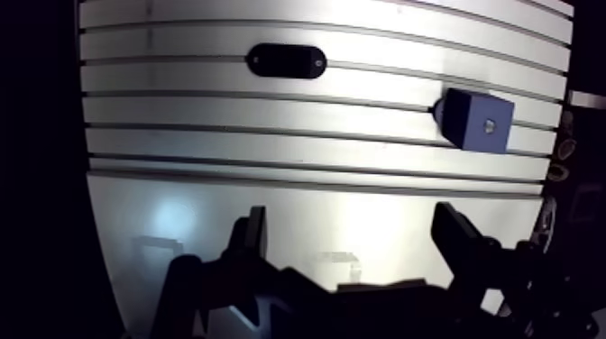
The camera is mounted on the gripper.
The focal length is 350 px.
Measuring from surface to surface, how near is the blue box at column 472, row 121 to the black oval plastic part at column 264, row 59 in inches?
6.6 in.

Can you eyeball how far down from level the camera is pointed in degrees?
71 degrees.

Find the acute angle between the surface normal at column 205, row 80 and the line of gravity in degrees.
0 degrees.

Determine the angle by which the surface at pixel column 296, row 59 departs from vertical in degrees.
87 degrees.

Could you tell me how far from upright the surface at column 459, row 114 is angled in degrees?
5 degrees.

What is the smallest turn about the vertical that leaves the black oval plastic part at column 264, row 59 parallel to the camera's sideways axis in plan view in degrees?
4 degrees.

